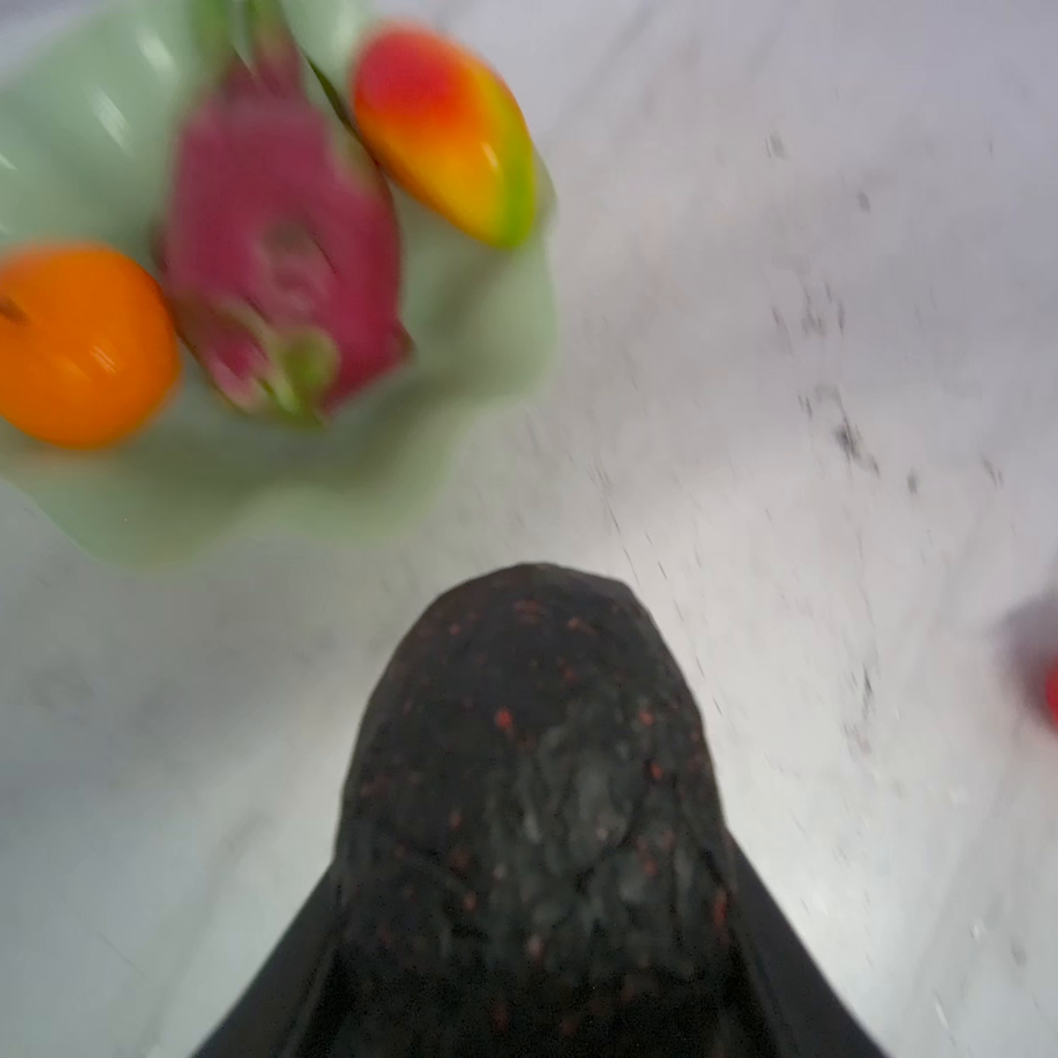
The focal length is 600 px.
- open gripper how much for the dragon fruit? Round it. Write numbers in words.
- Eight centimetres.
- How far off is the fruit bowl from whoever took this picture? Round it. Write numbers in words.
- Twenty-three centimetres.
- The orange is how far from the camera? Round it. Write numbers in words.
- Eighteen centimetres.
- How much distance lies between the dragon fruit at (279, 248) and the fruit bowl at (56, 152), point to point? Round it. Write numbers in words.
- Thirteen centimetres.
